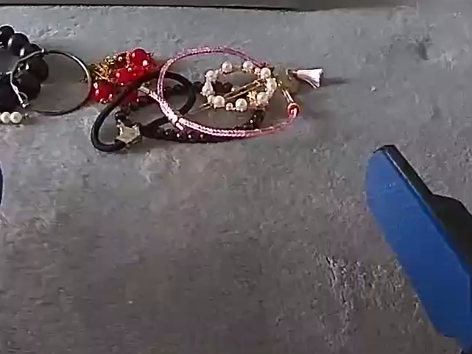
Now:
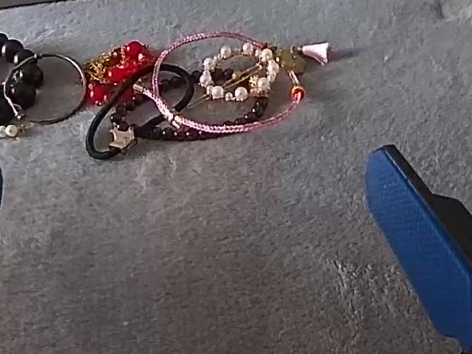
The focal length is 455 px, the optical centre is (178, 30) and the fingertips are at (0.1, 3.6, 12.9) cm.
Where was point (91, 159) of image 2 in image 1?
[96, 150]
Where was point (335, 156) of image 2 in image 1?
[326, 167]
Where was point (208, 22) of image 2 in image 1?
[209, 40]
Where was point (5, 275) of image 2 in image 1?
[9, 251]
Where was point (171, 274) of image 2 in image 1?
[175, 259]
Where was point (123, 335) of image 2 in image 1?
[127, 313]
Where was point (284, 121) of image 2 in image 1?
[280, 132]
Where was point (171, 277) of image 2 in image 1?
[175, 262]
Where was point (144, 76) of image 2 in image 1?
[149, 80]
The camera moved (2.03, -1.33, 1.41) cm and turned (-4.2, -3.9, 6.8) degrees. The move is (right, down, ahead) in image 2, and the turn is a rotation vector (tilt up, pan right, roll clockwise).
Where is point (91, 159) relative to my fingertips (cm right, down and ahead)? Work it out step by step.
In image 1: (96, 150)
Lens distortion: small
Corrected for the turn = (96, 150) rotated by (4.2, 3.9, -6.8) degrees = (141, 121)
Parallax in x = 141 − 91 = 50 px
Pixels from centre = 141 − 178 = -37 px
Depth = (focal length × move right − pixels from centre × move ahead) / parallax = (455 × 2.03 − (-37) × 1.41) / 50 = (923.65 − (-52.17)) / 50 = 975.82 / 50 = 19.5 cm
Right of the camera ≈ -3.9 cm
Down from the camera ≈ 5.8 cm
Offset = (right, down, depth) − fingertips = (-3.9, 5.8, 19.5) − (0.1, 3.6, 12.9) = (-4.0, 2.2, 6.6) cm
Is that point where the fingertips would close? no
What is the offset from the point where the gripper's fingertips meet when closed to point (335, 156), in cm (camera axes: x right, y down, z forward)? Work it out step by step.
In image 1: (326, 167)
Lens distortion: significant, but it mostly cancels in the depth
Corrected for the turn = (326, 167) rotated by (4.2, 3.9, -6.8) degrees = (372, 114)
Parallax in y = 114 − 156 = -42 px
Pixels from centre = 114 − 30 = 84 px
Depth = (focal length × move down − pixels from centre × move ahead) / parallax = (455 × (-1.33) − 84 × 1.41) / (-42) = (-605.15 − 118.44) / (-42) = -723.59 / (-42) = 17.2 cm
Right of the camera ≈ 6.4 cm
Down from the camera ≈ 5.1 cm
Offset = (right, down, depth) − fingertips = (6.4, 5.1, 17.2) − (0.1, 3.6, 12.9) = (6.3, 1.5, 4.3) cm
Is that point where the fingertips would close? no
